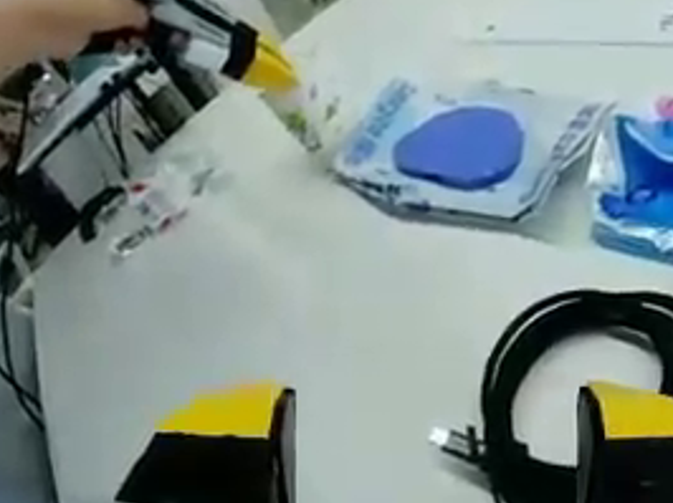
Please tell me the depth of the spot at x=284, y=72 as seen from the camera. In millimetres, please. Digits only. 402
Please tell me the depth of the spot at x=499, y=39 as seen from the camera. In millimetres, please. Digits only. 472
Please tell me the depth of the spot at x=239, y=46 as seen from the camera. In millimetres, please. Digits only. 368
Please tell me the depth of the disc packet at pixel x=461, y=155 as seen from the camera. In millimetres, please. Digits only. 355
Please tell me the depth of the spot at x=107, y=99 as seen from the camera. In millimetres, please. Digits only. 768
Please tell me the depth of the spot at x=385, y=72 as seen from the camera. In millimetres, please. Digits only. 562
